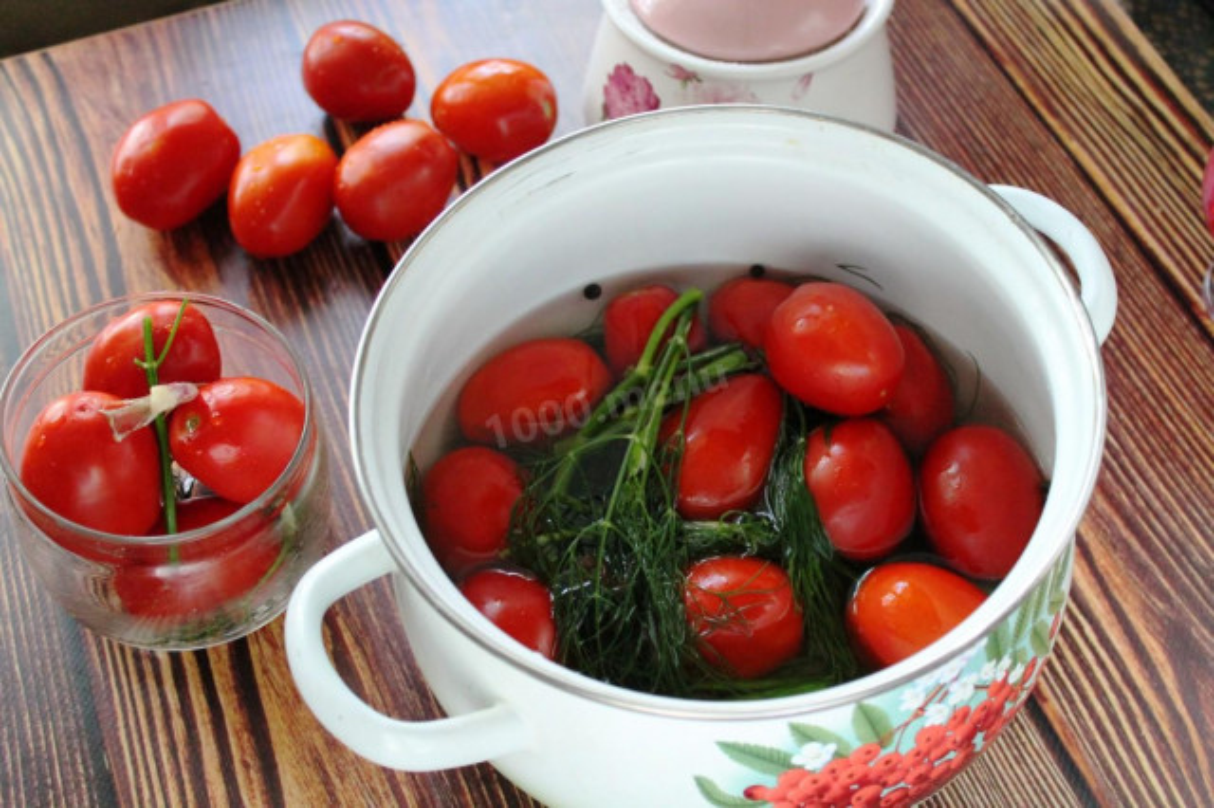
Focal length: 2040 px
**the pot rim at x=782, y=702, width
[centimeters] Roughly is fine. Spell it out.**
twenty centimetres

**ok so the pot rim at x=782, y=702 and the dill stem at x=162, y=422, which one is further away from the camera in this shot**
the dill stem

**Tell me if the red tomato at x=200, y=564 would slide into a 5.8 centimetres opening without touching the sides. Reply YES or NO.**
YES

